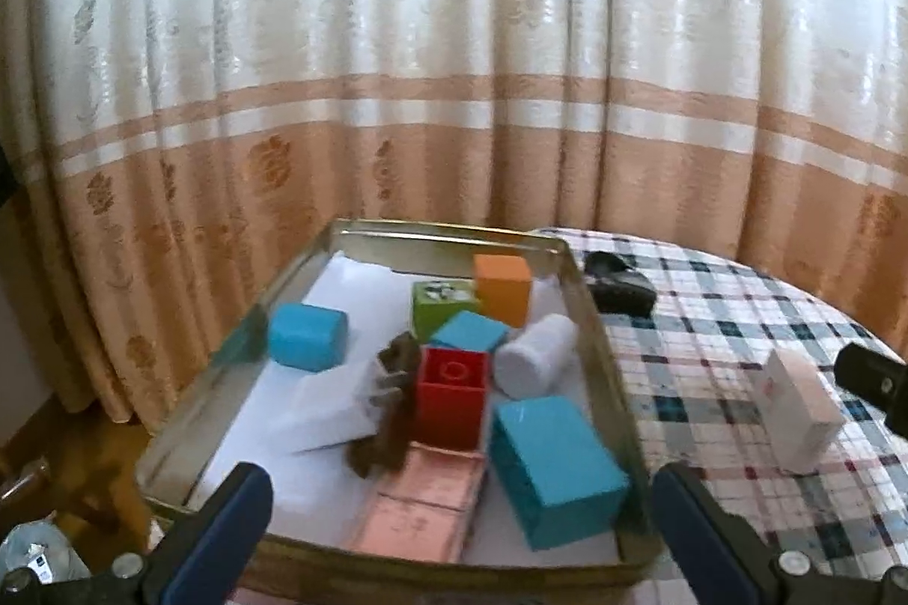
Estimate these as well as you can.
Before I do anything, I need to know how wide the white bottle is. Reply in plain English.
Close to 3.6 centimetres.
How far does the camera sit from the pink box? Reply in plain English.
Roughly 17.0 centimetres from the viewpoint.
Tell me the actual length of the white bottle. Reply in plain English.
It's 5.9 centimetres long.
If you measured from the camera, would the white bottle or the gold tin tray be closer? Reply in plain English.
The gold tin tray, it seems.
